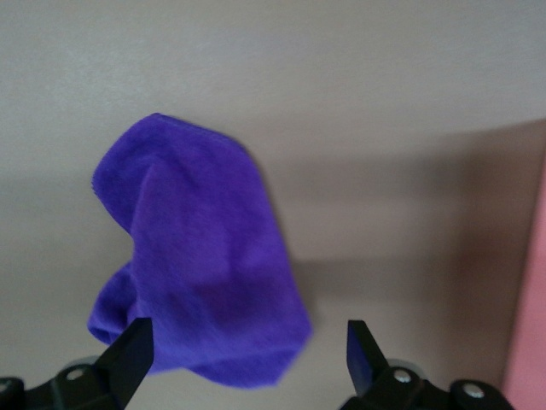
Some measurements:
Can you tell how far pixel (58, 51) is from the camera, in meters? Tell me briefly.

The camera sees pixel (58, 51) at a depth of 0.220 metres.

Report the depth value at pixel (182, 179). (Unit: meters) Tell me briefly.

Judging by eye, pixel (182, 179) is 0.228 metres from the camera.

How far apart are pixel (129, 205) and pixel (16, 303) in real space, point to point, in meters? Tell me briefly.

The distance of pixel (129, 205) from pixel (16, 303) is about 0.140 metres.

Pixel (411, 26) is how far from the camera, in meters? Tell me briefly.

Pixel (411, 26) appears at a camera distance of 0.209 metres.

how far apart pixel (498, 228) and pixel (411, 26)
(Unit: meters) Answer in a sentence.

The segment joining pixel (498, 228) and pixel (411, 26) has a length of 0.155 metres.

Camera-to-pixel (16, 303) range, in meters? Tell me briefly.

Judging by eye, pixel (16, 303) is 0.270 metres from the camera.

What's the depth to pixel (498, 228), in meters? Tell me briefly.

Pixel (498, 228) is at a depth of 0.240 metres.

